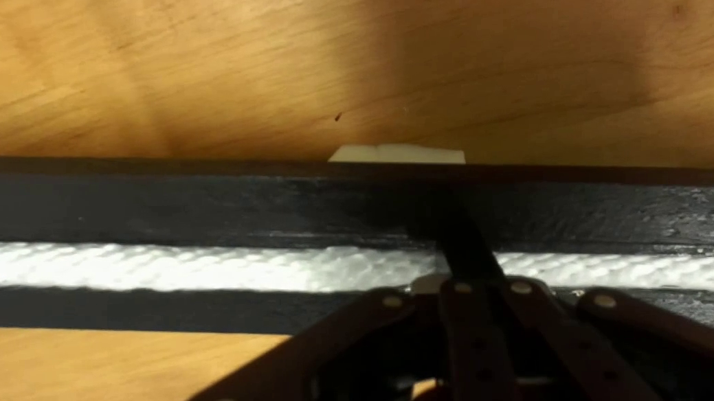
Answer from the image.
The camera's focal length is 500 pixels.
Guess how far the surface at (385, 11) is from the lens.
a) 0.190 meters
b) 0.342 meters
a

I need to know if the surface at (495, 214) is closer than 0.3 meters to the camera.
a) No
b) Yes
b

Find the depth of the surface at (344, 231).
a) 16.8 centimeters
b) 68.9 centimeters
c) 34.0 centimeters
a

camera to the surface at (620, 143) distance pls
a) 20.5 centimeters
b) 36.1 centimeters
a

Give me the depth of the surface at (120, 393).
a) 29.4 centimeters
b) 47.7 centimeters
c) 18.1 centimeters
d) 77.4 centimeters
a

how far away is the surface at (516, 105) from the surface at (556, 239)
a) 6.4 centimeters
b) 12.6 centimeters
a

